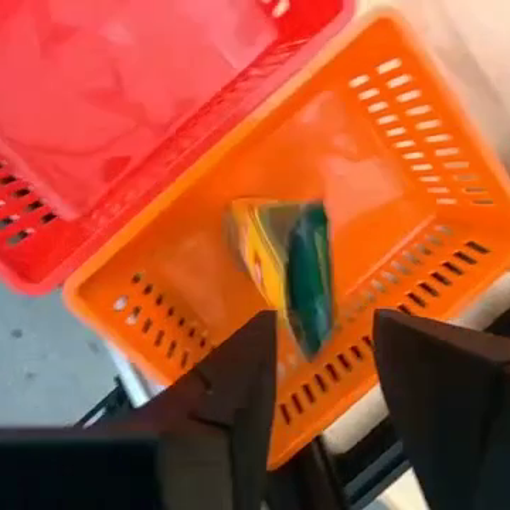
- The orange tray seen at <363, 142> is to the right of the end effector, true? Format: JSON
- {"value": true}
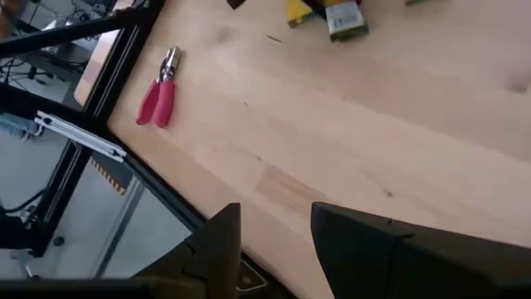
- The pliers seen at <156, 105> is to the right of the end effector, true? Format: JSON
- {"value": false}
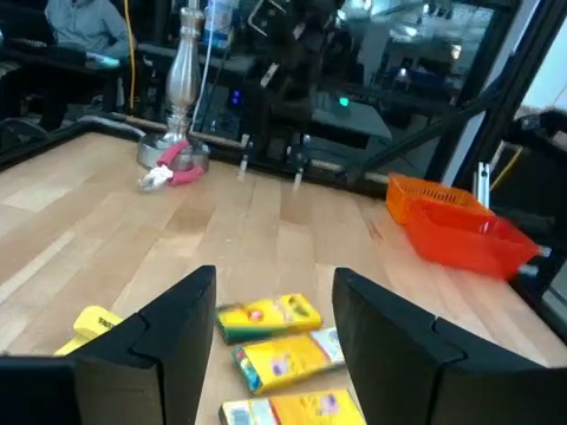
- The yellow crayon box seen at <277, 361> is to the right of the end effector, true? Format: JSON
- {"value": true}
